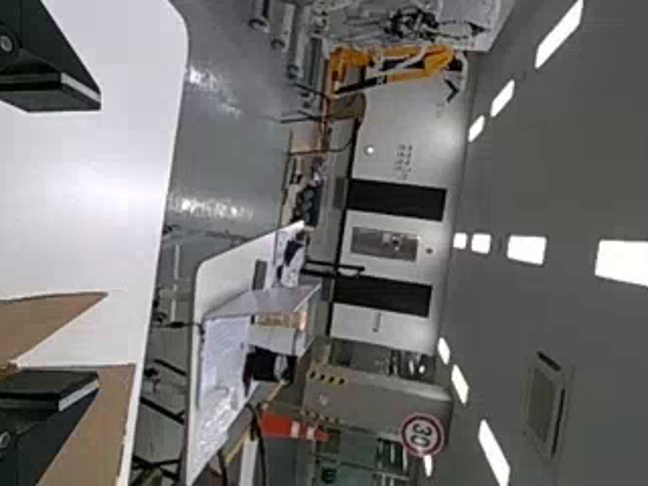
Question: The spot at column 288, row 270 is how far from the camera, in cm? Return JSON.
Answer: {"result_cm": 184.6}

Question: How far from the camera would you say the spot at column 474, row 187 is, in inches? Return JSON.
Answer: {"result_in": 345.6}

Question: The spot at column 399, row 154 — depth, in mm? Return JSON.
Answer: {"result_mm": 10015}

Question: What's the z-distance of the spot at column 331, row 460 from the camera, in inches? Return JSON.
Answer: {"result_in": 407.4}

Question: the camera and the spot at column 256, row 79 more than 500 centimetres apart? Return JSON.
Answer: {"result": false}

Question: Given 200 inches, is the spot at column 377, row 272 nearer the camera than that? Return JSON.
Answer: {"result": false}

